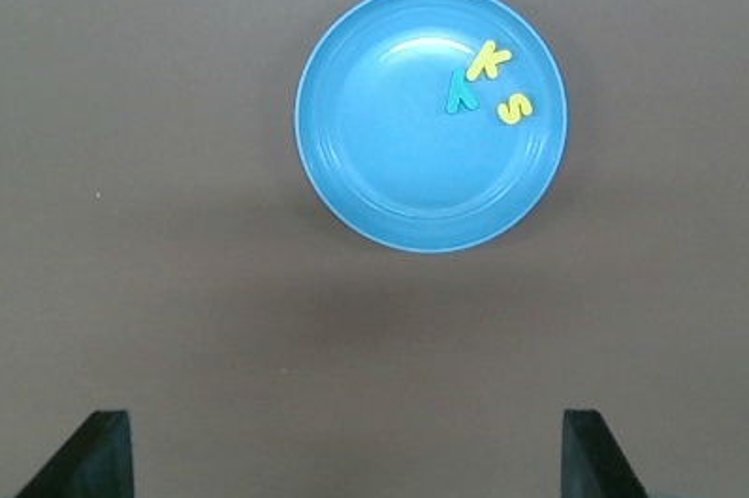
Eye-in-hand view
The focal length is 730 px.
- required lateral move for the blue plate seen at (430, 156): right
- vertical aim offset for the blue plate seen at (430, 156), gripper frame: 2.3 centimeters up
- the blue plate seen at (430, 156) axial distance ahead of gripper: 39.4 centimeters
